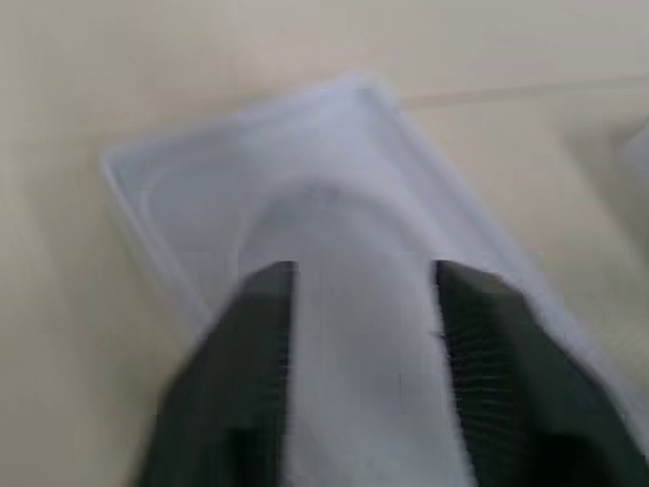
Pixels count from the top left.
the thin white insert located at 192,179 distance from lens (mm): 146
measured depth of the point at 633,137 (mm): 223
more distant: the point at 631,197 or the point at 144,209: point at 631,197
the point at 274,115 rearward offset from the point at 88,261 (mm): 40
closer to viewer the point at 276,219 vs the point at 61,298: point at 61,298
measured distance the point at 144,209 to the thin white insert located at 192,179 (mm): 17
measured distance the point at 276,219 to the point at 274,115 (mm): 41
